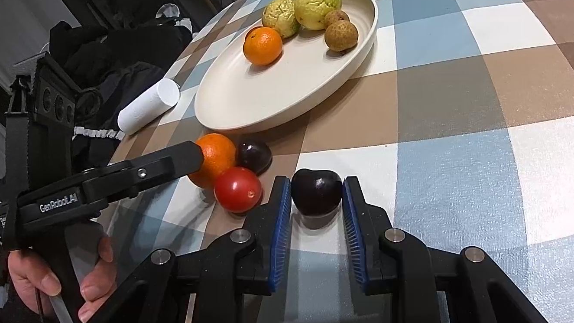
Can you tell me if the small orange at <263, 47> is narrow enough for a gripper that opens to 7 centimetres?
Answer: yep
Which direction in the image, down or up, should the plate at <241, 96> be moved toward the small orange at <263, 47>?
Answer: up
